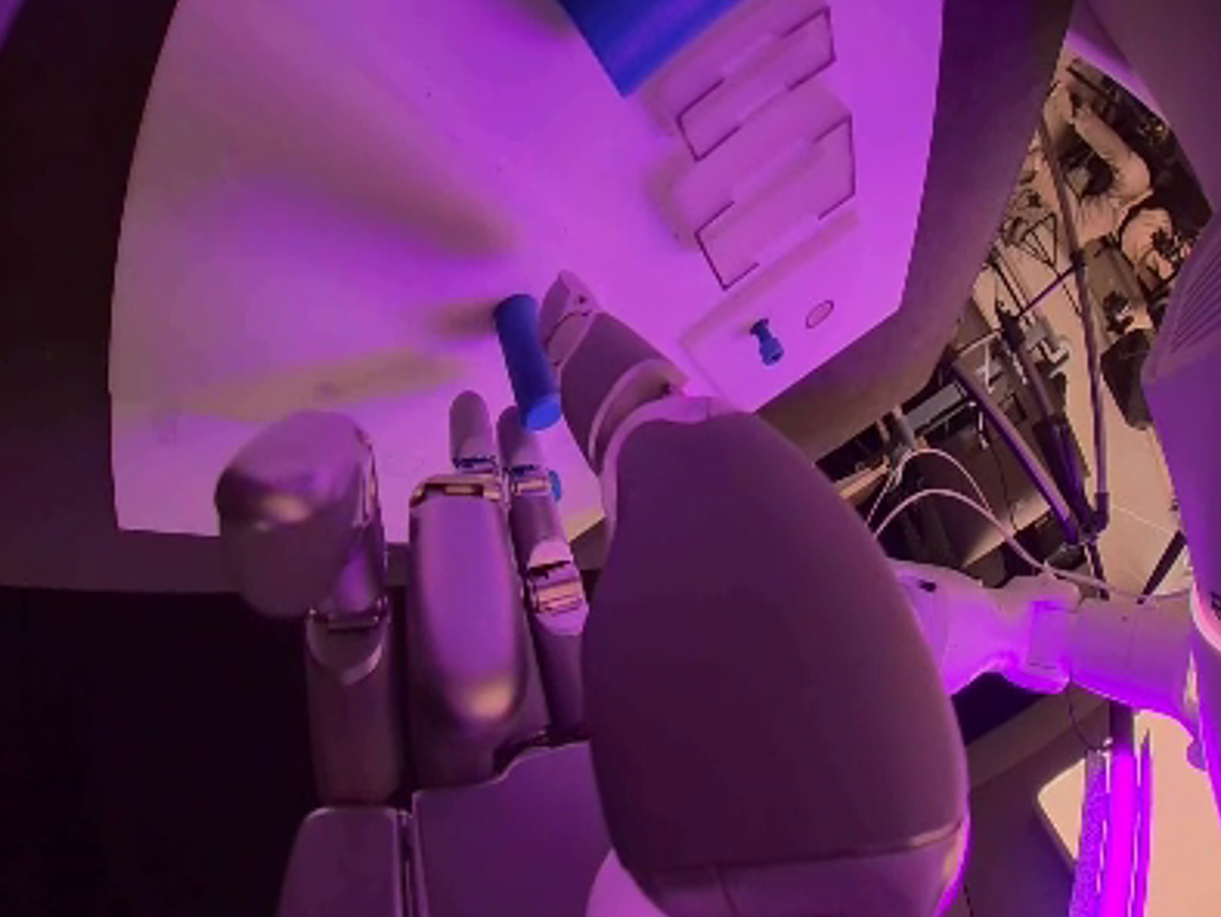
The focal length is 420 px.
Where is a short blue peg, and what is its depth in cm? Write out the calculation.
Pixel: (525, 345)
Edge pixels: (512, 296), (543, 428)
Size in the image = √((543 - 512)² + (428 - 296)²) = 136 px
Real size ≈ 4.5 cm
Depth = focal length × real size / size in the image = 420 × 4.5 / 136 = 13.9 cm
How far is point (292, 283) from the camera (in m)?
0.103
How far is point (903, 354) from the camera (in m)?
0.422
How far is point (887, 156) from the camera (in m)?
0.153
